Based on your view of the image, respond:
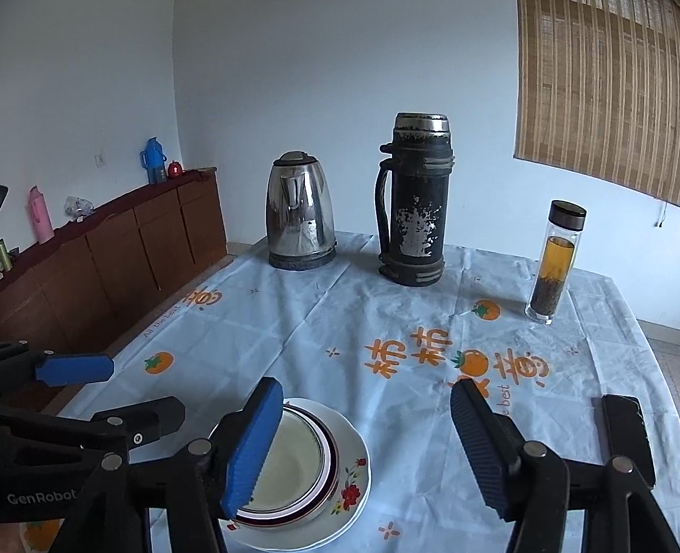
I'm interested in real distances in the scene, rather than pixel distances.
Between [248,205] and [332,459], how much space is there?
96.77 inches

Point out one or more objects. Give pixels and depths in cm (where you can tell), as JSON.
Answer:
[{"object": "plate", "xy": [346, 494], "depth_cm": 25.4}, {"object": "bowl", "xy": [294, 463], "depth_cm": 24.1}, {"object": "dark phone", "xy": [627, 437]}]

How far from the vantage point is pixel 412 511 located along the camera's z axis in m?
0.259

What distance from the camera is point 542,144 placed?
1.437m

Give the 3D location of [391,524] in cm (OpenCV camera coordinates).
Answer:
(4.7, 24.6, 24.9)

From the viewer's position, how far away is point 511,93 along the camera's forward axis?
1375 millimetres

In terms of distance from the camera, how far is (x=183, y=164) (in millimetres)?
2595

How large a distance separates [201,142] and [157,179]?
0.483 meters

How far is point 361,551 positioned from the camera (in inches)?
8.84

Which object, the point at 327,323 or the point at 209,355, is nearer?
the point at 209,355

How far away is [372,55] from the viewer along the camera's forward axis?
1.589 meters

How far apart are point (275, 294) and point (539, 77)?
1.771 metres

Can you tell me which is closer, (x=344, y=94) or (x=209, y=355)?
(x=209, y=355)

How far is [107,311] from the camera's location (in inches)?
67.35

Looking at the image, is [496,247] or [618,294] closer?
[618,294]

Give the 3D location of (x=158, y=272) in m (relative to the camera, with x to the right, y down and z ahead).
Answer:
(-1.336, -0.047, 2.105)

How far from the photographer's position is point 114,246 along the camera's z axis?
1709 millimetres

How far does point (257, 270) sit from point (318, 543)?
600 millimetres
